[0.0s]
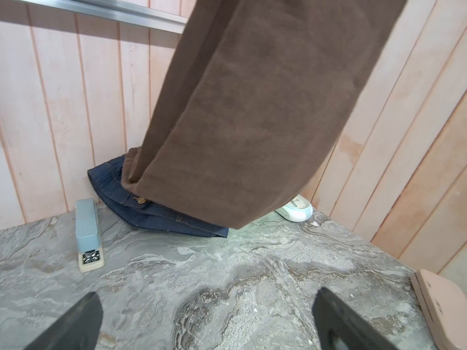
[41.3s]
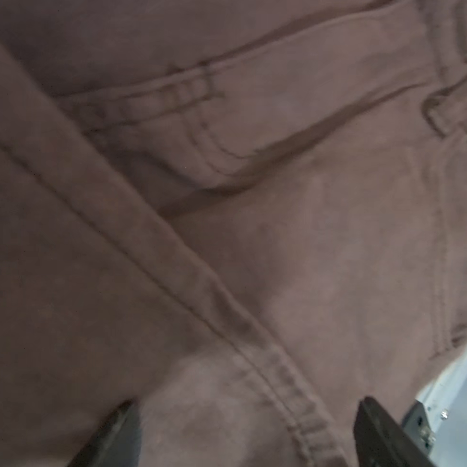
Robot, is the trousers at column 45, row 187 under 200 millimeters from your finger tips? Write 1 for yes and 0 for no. 1
